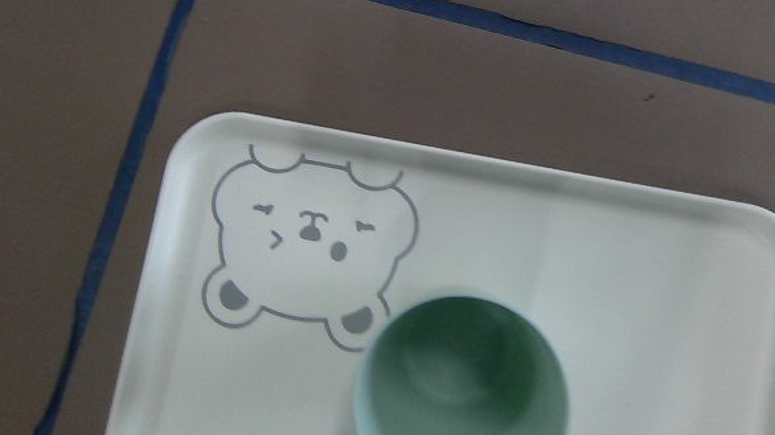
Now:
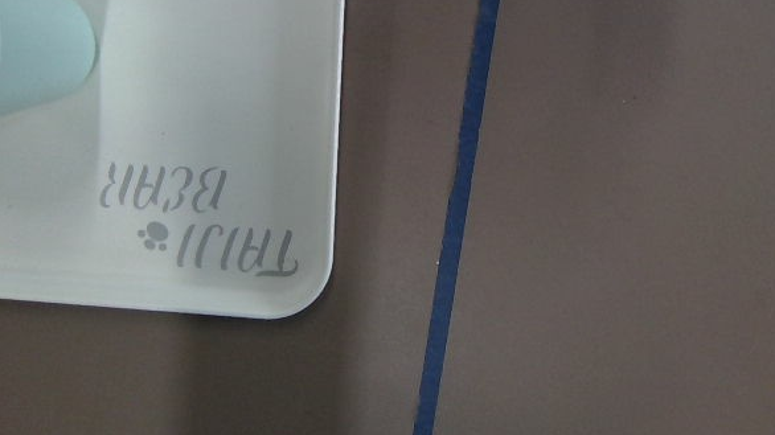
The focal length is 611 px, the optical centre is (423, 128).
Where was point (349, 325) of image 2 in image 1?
out of view
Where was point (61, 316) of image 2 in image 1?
out of view
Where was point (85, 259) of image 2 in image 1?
out of view
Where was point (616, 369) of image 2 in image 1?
out of view
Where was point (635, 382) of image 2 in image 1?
out of view
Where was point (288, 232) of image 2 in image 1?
out of view
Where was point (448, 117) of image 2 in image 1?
out of view
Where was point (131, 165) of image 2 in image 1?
out of view
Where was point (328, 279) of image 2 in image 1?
out of view
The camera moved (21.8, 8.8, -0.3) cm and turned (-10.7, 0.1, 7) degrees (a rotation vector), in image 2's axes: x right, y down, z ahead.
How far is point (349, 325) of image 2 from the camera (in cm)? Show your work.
In image 1: out of view, so can't triangulate
Depth ≈ 32.3 cm
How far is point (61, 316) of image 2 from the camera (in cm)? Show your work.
In image 1: out of view, so can't triangulate
Depth ≈ 32.7 cm
